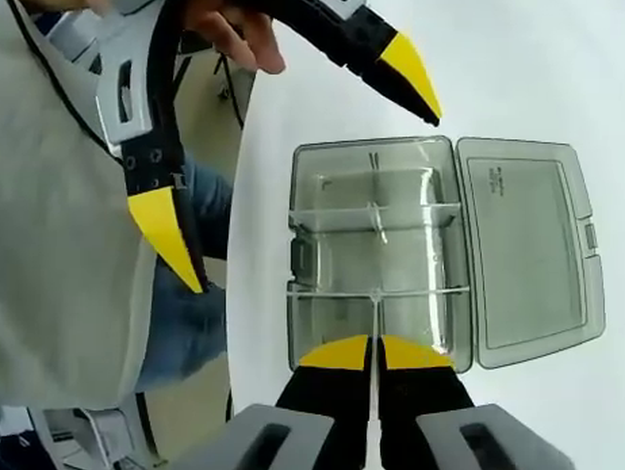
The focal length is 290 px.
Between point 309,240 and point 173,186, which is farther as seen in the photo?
point 309,240

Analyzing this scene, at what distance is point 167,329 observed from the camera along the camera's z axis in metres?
0.30

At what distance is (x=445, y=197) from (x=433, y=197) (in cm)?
1.1

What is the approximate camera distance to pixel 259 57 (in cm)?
14.1

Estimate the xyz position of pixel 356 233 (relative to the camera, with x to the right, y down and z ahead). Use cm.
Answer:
(3.5, -0.1, 22.7)

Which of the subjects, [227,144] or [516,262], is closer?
[516,262]

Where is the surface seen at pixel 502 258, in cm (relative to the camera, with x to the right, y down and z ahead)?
(13.8, 2.0, 17.6)

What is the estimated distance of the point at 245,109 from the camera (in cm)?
125.2

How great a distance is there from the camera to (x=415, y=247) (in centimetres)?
21.1

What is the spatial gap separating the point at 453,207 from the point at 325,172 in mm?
115

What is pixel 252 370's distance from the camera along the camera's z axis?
0.23 m

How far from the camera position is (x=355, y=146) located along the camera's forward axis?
0.651 ft

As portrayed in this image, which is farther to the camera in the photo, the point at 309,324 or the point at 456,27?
the point at 456,27

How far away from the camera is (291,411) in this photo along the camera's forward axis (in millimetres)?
60

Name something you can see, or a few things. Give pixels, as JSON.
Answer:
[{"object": "thin clear divider", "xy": [378, 320]}, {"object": "clear plastic compartment box", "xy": [305, 172]}]

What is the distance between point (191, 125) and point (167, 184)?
4.888 feet

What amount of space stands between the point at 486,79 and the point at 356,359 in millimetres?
294

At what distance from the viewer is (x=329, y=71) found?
0.909ft
